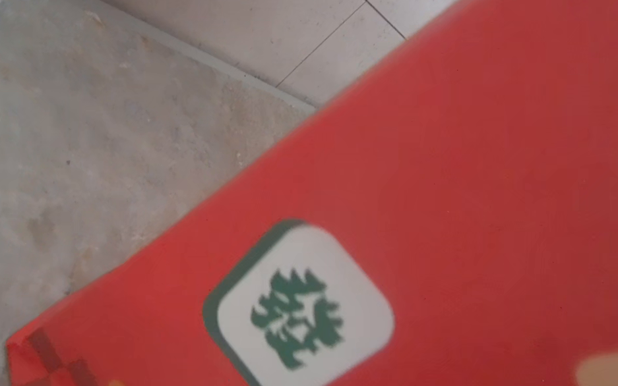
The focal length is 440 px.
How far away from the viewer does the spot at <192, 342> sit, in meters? 0.081
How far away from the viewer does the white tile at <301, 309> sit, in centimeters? 7.2
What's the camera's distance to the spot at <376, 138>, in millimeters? 69
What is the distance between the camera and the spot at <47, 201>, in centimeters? 14.9
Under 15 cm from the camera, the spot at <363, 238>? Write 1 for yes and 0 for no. 1
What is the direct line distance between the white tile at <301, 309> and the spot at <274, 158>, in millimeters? 24
